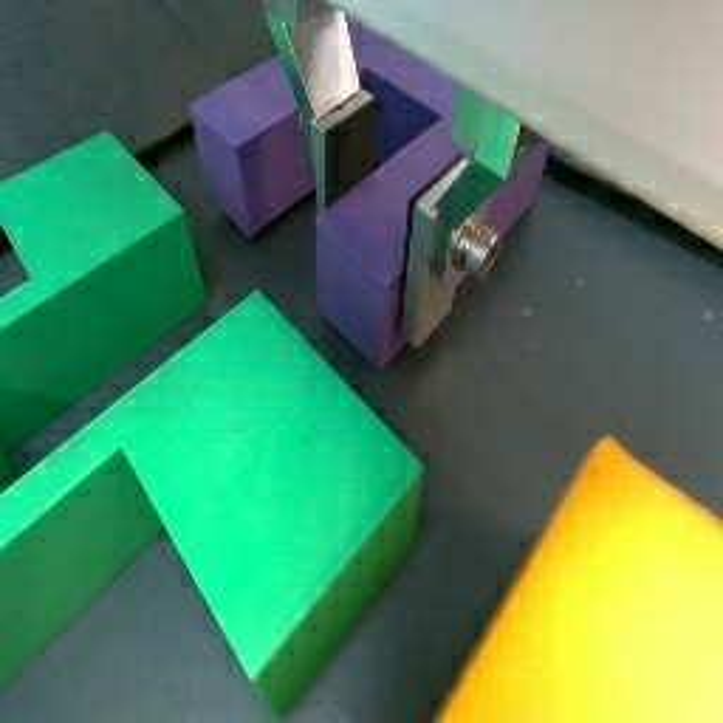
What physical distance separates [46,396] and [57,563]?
2.07 inches

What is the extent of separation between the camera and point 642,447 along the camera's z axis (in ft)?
0.42

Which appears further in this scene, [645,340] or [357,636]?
[645,340]

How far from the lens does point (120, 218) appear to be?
0.14m

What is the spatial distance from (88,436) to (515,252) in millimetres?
151

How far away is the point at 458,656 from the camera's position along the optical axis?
0.10 metres

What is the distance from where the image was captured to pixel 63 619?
0.351 feet

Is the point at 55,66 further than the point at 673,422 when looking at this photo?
Yes

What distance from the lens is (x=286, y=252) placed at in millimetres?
177

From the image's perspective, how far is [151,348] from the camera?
0.15 meters

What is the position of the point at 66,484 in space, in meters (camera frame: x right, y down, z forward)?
(-0.061, 0.019, 0.094)

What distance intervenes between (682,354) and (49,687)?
0.636 feet

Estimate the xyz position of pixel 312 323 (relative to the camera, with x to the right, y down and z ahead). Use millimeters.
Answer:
(-14, -11, 158)

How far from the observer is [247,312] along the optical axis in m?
0.12

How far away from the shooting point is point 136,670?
0.10m

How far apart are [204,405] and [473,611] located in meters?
0.07

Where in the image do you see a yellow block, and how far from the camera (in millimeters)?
(608, 608), 71 millimeters
